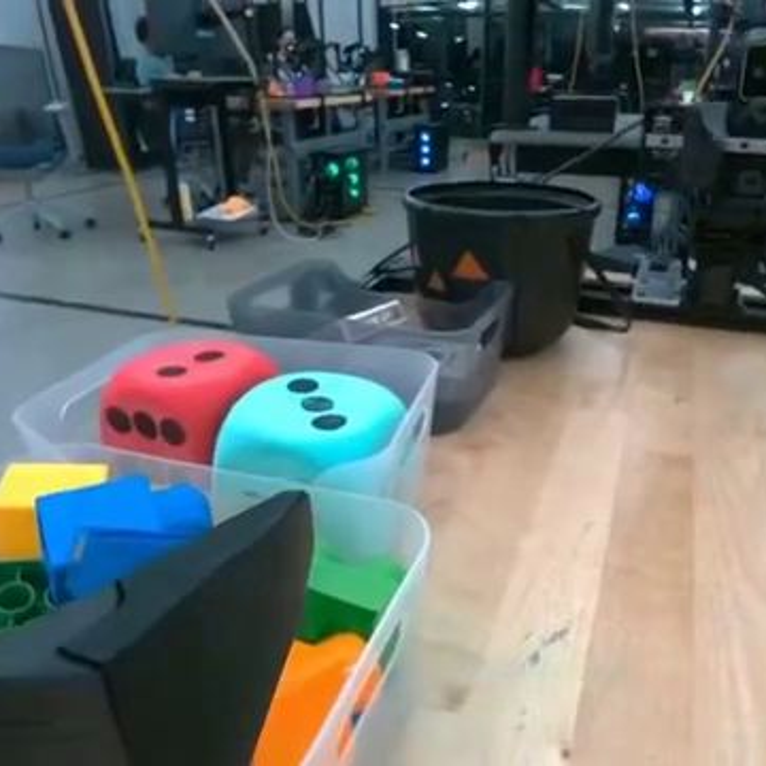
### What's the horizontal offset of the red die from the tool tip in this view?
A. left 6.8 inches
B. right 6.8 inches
A. left 6.8 inches

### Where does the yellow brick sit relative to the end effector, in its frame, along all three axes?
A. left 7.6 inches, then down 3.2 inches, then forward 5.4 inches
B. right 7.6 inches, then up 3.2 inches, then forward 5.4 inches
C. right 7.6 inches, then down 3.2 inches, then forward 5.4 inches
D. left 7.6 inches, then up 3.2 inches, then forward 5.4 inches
A. left 7.6 inches, then down 3.2 inches, then forward 5.4 inches

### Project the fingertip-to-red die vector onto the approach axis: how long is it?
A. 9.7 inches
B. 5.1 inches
A. 9.7 inches

